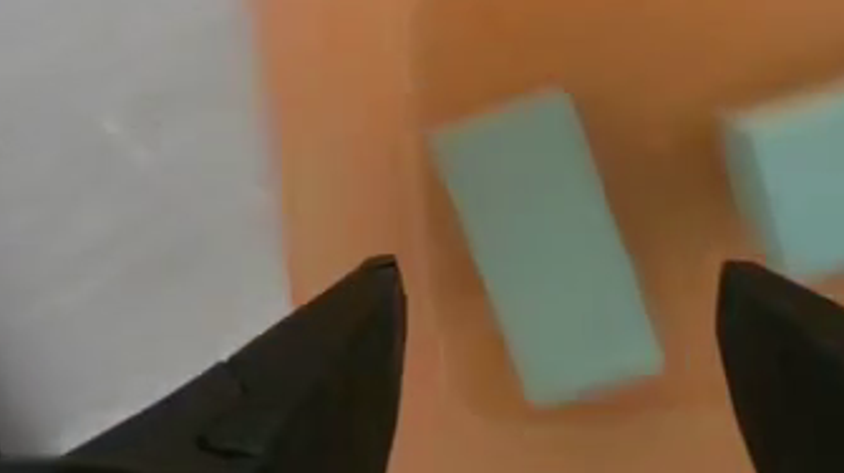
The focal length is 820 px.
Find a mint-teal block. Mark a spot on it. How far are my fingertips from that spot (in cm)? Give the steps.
Where the fingertips would meet: pixel (566, 293), depth: about 11.0 cm
Mint-teal block: pixel (515, 159), depth: about 15.8 cm
Ahead = object depth - fingertip depth = 15.8 - 11.0 = 4.8 cm
Right of the fingertips: about -0.5 cm
Down from the fingertips: about -1.7 cm
Straight-line distance = sqrt(ahead^2 + right^2 + down^2) = sqrt(4.8^2 + (-0.5)^2 + (-1.7)^2) = 5.1 cm
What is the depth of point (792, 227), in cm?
14.4
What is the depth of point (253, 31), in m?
0.180
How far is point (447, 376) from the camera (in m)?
0.187
